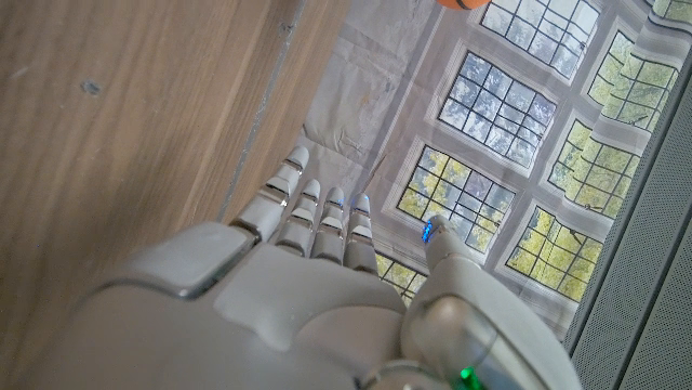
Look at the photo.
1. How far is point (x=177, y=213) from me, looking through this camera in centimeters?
About 23.1 cm
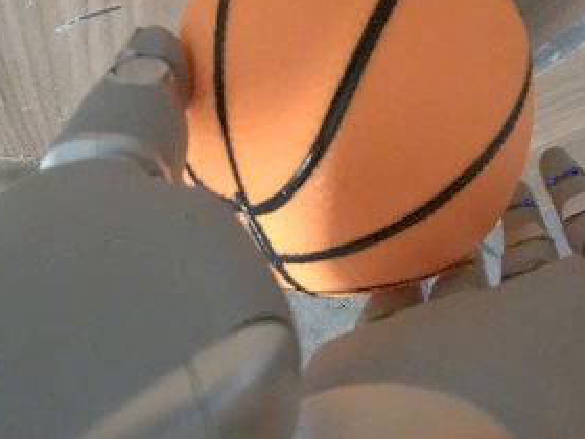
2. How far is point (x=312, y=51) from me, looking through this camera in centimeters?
About 9.5 cm
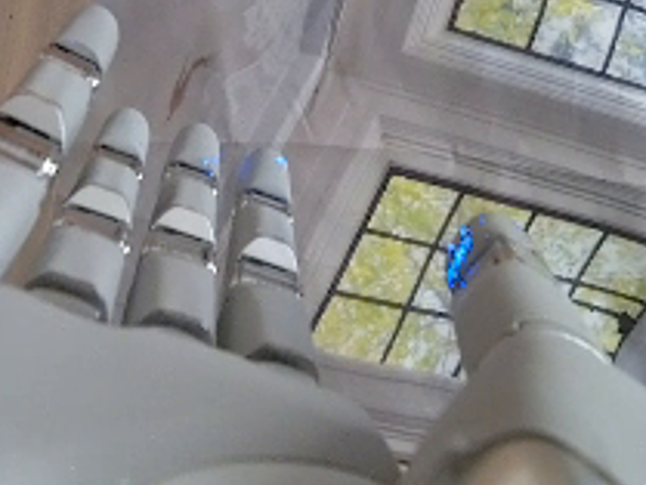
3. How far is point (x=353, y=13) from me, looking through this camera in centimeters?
About 55.0 cm
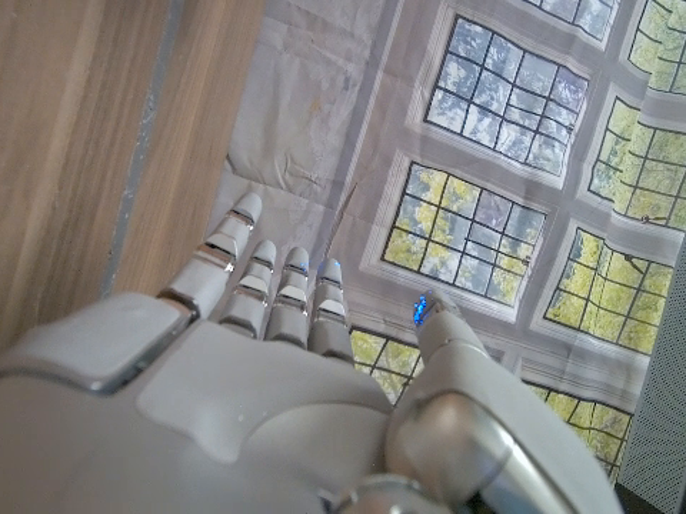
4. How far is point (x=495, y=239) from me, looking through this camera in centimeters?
About 58.1 cm
